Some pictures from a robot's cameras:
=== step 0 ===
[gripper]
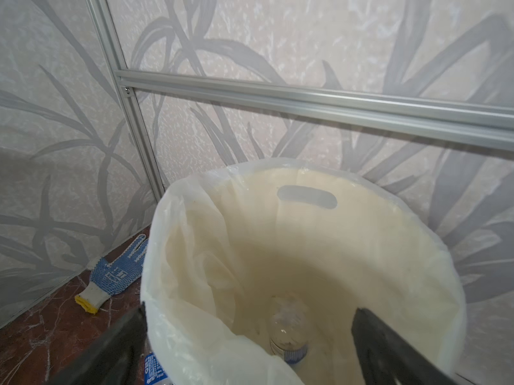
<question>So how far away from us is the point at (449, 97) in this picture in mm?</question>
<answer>242</answer>
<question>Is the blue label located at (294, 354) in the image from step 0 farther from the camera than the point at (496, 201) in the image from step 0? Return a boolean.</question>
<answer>True</answer>
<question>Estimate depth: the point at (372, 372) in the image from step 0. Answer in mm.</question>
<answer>83</answer>
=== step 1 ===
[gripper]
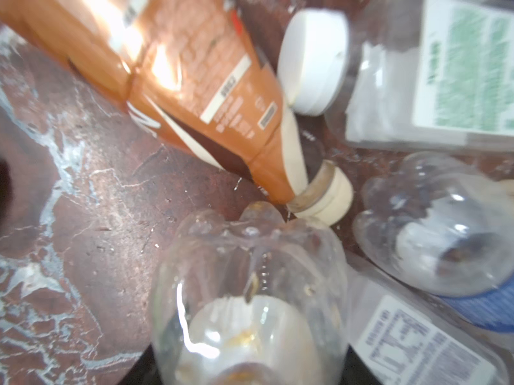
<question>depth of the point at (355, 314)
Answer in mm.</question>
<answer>107</answer>
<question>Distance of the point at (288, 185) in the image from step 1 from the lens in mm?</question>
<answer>98</answer>
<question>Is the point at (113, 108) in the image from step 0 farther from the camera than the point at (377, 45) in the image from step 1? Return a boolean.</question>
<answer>True</answer>
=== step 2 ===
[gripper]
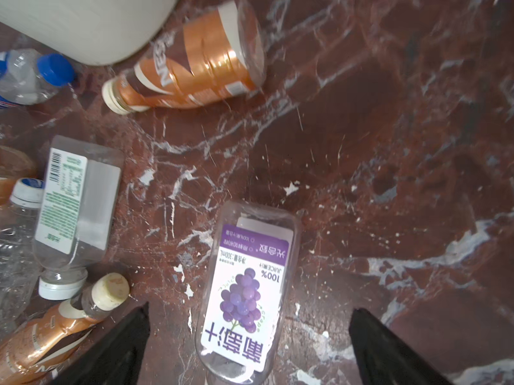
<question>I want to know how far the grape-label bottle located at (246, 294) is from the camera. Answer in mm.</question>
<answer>164</answer>
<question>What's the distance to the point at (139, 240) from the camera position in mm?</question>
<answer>234</answer>
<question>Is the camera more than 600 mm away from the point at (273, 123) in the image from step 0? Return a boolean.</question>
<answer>False</answer>
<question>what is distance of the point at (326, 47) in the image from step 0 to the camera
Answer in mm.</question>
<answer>283</answer>
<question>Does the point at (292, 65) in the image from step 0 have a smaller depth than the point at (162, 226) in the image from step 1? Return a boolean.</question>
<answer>False</answer>
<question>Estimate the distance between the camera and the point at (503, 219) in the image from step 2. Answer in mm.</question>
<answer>164</answer>
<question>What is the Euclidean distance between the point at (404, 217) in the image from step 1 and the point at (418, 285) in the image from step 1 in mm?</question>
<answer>34</answer>
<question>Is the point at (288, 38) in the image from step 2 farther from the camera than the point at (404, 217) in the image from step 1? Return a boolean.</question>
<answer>True</answer>
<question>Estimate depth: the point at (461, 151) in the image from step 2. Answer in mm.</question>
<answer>170</answer>
